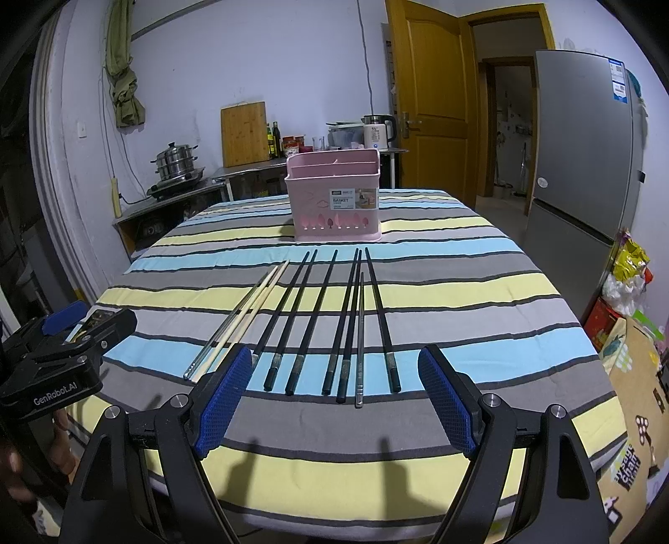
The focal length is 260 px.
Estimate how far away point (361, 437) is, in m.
0.158
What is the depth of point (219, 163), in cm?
155.2
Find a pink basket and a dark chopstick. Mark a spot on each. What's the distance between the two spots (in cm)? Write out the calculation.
Pink basket: at (333, 188), depth ≈ 37.0 cm
Dark chopstick: at (328, 380), depth ≈ 20.5 cm
Offset across the image ≈ 22.3 cm
Depth offset = 37.0 - 20.5 = 16.5 cm
Distance = √(offset across the image² + depth offset²) = √(22.3² + 16.5²) = 27.7 cm
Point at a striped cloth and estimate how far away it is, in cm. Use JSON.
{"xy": [305, 463], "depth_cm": 14.3}
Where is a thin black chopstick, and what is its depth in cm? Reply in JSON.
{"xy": [270, 378], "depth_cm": 21.0}
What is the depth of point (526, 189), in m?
2.865
